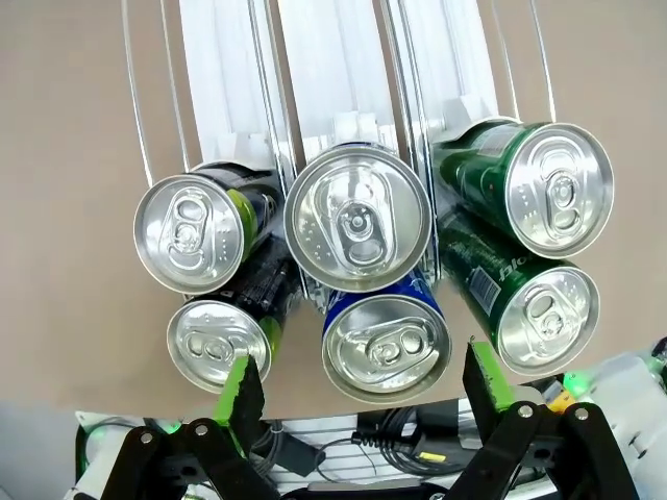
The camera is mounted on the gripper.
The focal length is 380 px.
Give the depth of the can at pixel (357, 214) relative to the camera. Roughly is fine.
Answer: 13 cm
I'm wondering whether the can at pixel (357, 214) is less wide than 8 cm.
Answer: yes
